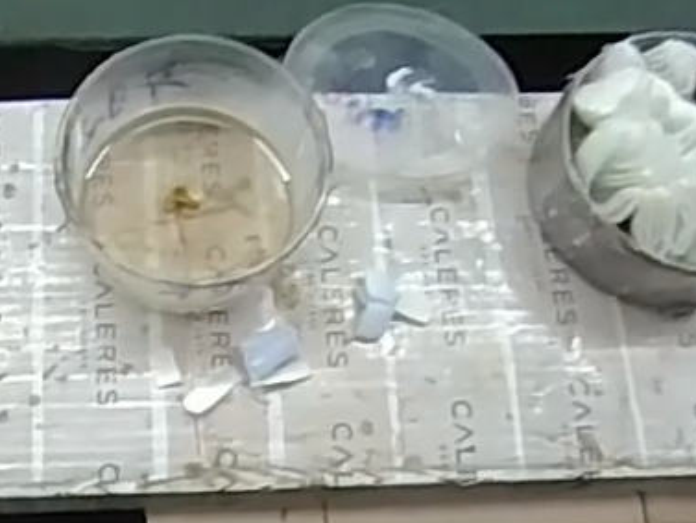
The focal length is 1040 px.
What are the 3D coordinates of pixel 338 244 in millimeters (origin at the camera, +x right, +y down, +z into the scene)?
(-5, -8, 511)

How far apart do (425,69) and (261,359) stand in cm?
19.1

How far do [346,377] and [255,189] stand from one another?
10.3 cm

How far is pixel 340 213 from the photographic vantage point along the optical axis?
51.9 cm

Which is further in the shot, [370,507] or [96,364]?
[370,507]

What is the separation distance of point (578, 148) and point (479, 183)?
0.06 metres

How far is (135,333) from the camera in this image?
1.559ft

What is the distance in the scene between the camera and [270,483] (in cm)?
46.8

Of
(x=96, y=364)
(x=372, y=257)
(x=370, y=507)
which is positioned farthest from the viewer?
(x=370, y=507)

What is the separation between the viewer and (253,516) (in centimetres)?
129.7

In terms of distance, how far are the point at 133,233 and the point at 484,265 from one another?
0.17 metres

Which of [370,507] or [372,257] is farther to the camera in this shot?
[370,507]

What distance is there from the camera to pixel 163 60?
474 millimetres

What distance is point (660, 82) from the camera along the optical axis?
506mm

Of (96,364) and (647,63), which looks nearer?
(96,364)

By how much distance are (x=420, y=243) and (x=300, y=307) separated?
0.226ft

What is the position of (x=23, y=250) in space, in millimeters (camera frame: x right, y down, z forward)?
(-155, -5, 480)

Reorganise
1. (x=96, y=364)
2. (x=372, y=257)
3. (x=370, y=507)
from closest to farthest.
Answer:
(x=96, y=364), (x=372, y=257), (x=370, y=507)

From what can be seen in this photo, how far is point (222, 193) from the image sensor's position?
505mm

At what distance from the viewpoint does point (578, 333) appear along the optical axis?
0.52 m

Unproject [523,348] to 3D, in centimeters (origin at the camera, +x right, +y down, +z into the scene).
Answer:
(8.0, 4.1, 51.2)

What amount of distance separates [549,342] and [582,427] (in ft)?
0.14

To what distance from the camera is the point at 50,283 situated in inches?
18.72
